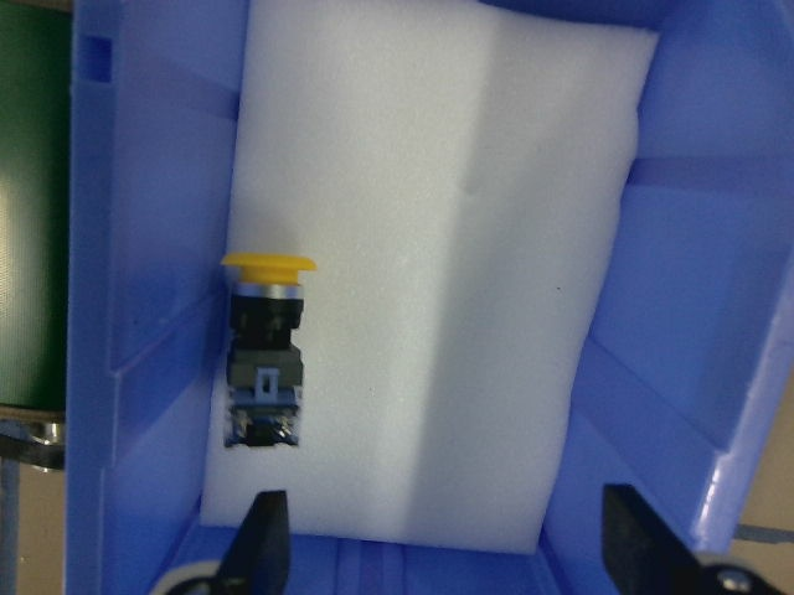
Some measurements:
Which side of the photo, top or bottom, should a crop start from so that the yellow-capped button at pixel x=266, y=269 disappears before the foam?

bottom

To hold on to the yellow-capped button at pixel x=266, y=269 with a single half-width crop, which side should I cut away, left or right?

right

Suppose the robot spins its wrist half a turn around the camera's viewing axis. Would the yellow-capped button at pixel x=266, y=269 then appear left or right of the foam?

right

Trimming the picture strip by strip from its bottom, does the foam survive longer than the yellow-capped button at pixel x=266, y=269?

yes

